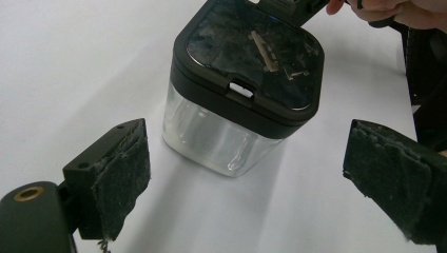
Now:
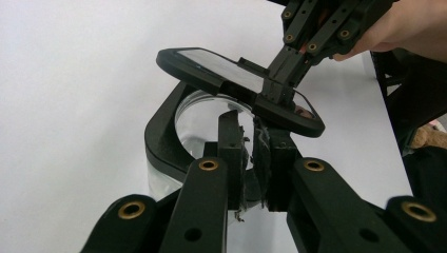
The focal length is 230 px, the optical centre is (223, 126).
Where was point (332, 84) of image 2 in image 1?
[359, 69]
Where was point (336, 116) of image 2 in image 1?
[358, 99]
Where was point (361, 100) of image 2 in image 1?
[387, 91]
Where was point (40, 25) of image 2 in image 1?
out of view
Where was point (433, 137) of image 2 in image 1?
out of view
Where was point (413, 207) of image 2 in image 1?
on the gripper
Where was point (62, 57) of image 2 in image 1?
out of view
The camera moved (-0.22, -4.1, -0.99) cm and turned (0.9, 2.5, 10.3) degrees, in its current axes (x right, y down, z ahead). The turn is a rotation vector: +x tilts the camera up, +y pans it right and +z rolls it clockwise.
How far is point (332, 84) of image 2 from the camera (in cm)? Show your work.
Match in image 1: (359, 69)
Lens distortion: small
With the camera's turn undone = (359, 69) rotated by (-0.9, -2.5, -10.3) degrees = (334, 52)
Parallax in y = 52 - 84 = -32 px
Pixels from centre = 52 - 126 = -74 px
Depth = (focal length · move down - pixels from centre · move ahead) / parallax = (230 · (-4.1) - (-74) · (-0.99)) / (-32) = (-943 - 73.26) / (-32) = -1016.26 / (-32) = 31.8 cm
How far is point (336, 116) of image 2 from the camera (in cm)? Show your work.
Match in image 1: (358, 99)
Lens distortion: small
With the camera's turn undone = (358, 99) rotated by (-0.9, -2.5, -10.3) degrees = (338, 81)
Parallax in y = 81 - 116 = -35 px
Pixels from centre = 81 - 126 = -45 px
Depth = (focal length · move down - pixels from centre · move ahead) / parallax = (230 · (-4.1) - (-45) · (-0.99)) / (-35) = (-943 - 44.55) / (-35) = -987.55 / (-35) = 28.2 cm
